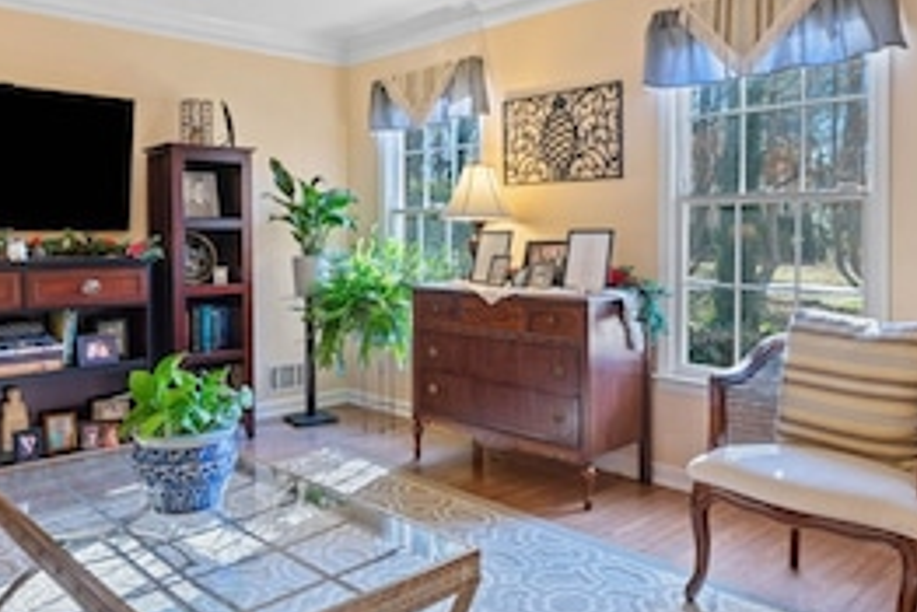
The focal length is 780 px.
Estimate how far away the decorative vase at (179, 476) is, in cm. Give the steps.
Edges: (131, 458), (239, 458)
Actual span ~ 28.0 cm
Apparent span = 239 - 131 = 108 px
Depth = focal length * actual span / apparent span = 780 * 28.0 / 108 = 202.2 cm
